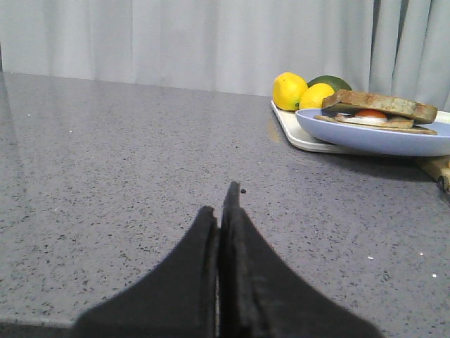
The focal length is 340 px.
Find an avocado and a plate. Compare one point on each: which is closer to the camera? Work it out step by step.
Avocado: pixel (330, 80), depth ≈ 64.2 cm
Plate: pixel (373, 139), depth ≈ 38.8 cm
Compare the depths: 38.8 < 64.2
Closer to the camera: plate
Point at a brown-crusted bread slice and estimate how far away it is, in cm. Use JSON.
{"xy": [380, 105], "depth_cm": 45.5}
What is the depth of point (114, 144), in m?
0.436
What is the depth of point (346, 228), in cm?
29.7
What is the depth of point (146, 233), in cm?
26.8
